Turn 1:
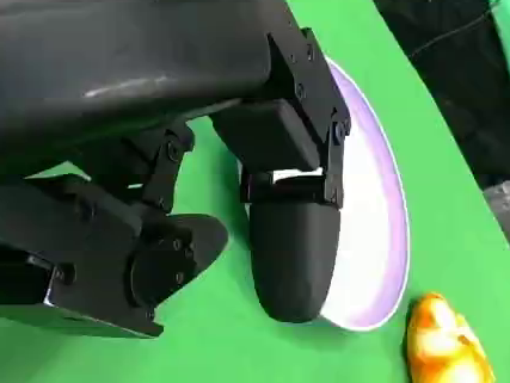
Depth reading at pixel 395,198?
approx. 38.5 cm

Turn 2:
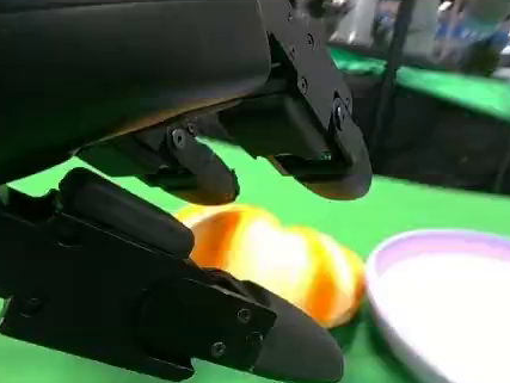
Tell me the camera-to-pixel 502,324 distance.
approx. 23.7 cm

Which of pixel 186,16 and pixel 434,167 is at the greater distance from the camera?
pixel 434,167

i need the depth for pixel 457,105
approx. 79.3 cm

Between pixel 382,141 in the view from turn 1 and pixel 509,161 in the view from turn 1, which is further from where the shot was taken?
pixel 509,161 in the view from turn 1

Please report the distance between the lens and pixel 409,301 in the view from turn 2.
approx. 24.8 cm

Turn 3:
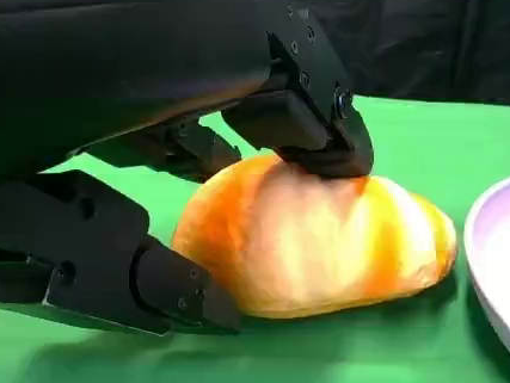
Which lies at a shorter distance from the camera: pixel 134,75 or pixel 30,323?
pixel 134,75

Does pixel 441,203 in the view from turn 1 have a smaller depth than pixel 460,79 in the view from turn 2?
yes

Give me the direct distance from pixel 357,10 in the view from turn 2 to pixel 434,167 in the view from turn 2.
approx. 89.4 cm

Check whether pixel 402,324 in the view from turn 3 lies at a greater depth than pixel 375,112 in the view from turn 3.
no

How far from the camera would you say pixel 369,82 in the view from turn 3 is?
approx. 80.0 cm

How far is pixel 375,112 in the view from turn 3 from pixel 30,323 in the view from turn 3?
approx. 31.7 cm

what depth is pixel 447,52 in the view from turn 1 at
approx. 87.4 cm

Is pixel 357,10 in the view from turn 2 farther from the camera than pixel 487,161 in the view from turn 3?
yes

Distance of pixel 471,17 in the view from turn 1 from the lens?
approx. 81.4 cm

